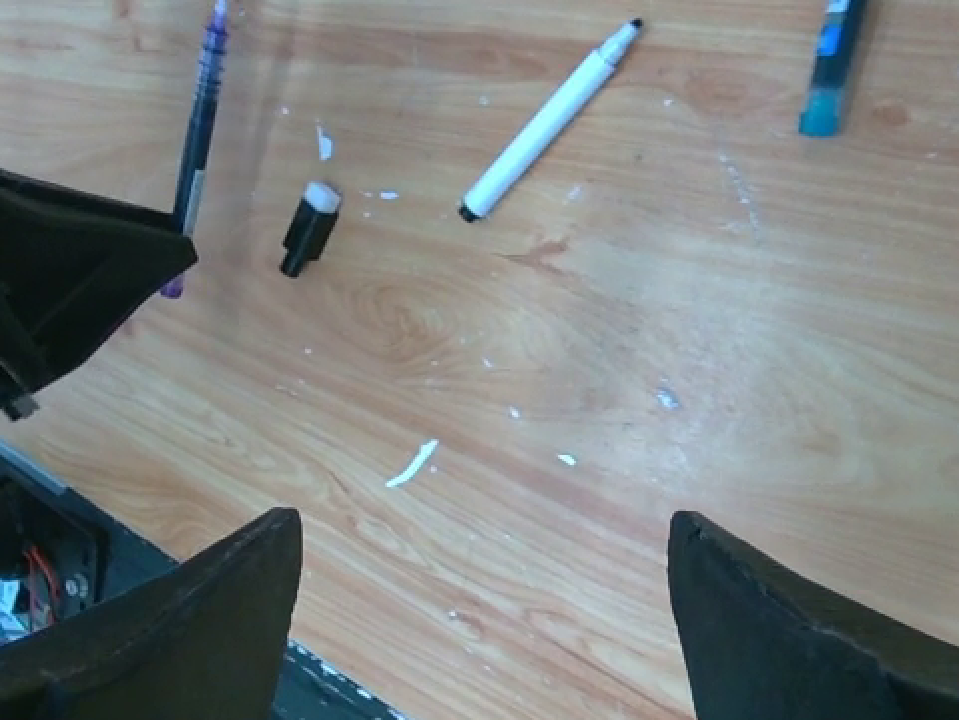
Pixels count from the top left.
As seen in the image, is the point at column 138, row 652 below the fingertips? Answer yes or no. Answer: yes
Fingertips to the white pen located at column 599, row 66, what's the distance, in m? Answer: 0.167 metres
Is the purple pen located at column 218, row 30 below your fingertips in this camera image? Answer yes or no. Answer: no
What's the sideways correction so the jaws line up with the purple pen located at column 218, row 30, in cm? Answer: left by 11.0 centimetres
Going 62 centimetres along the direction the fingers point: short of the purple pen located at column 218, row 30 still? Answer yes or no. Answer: no
